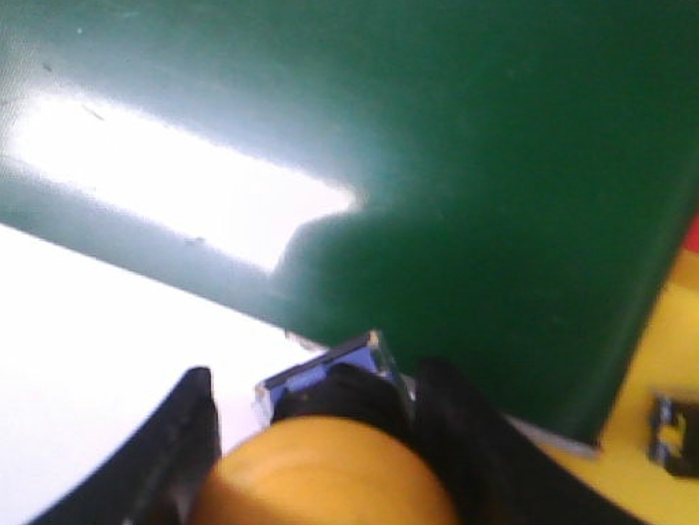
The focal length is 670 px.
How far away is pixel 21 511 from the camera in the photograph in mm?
306

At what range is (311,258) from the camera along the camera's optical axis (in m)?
0.227

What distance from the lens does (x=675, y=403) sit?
289 millimetres

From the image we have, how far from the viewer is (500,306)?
0.227 m

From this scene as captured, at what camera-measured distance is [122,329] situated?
0.301m

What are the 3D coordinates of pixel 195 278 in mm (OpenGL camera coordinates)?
(-52, -6, -227)

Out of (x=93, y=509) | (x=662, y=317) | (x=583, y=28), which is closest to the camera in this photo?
(x=93, y=509)

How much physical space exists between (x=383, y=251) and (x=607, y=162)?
0.256 ft

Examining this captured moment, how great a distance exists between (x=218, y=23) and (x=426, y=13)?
0.069 m

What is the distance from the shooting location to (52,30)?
22.2cm

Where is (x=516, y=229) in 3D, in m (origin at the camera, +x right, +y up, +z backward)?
(0.055, 0.011, -0.226)

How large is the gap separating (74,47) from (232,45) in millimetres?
54

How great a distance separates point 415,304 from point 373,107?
6.7 centimetres

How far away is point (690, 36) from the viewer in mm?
221

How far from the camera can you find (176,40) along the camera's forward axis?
0.222 metres

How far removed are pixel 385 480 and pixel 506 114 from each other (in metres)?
0.163

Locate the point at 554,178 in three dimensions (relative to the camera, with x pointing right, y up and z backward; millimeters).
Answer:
(67, 27, -225)

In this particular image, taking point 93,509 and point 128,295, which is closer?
point 93,509

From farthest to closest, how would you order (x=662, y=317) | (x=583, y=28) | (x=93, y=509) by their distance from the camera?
1. (x=662, y=317)
2. (x=583, y=28)
3. (x=93, y=509)

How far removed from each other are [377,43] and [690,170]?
0.357 feet

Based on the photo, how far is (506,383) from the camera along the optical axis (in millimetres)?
228

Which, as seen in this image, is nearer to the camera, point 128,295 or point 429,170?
point 429,170
